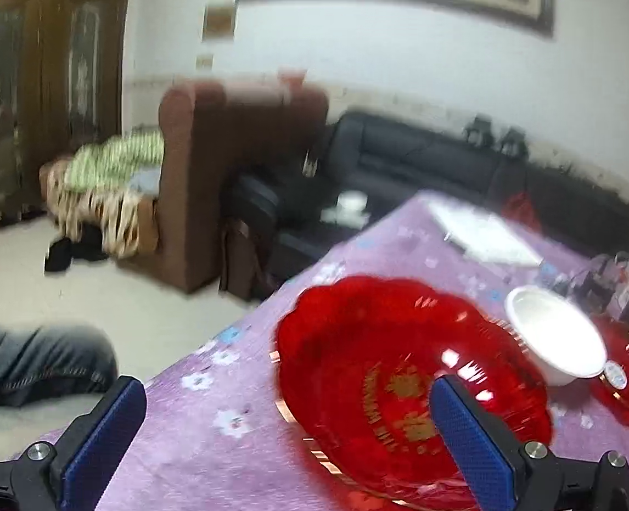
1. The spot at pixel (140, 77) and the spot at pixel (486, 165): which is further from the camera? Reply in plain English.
My answer is the spot at pixel (140, 77).
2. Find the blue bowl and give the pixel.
I can't tell, because I don't see any blue bowl.
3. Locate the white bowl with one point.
(559, 333)
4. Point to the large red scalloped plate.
(391, 386)
